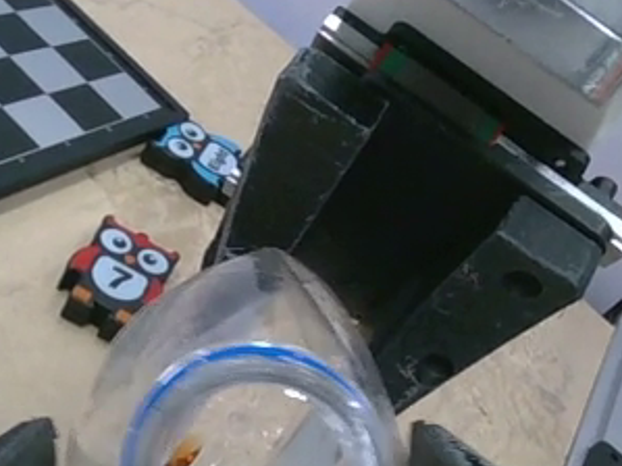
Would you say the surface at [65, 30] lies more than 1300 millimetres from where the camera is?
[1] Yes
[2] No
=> 2
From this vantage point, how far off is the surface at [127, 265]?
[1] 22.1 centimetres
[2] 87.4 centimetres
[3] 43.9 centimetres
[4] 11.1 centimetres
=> 3
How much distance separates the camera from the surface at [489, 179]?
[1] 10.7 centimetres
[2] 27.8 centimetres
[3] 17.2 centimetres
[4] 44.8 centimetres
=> 3
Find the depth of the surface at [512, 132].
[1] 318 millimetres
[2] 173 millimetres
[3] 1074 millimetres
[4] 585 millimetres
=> 2
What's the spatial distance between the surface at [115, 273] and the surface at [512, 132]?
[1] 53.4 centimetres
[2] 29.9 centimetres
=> 2
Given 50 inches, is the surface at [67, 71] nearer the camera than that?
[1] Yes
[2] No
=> 1
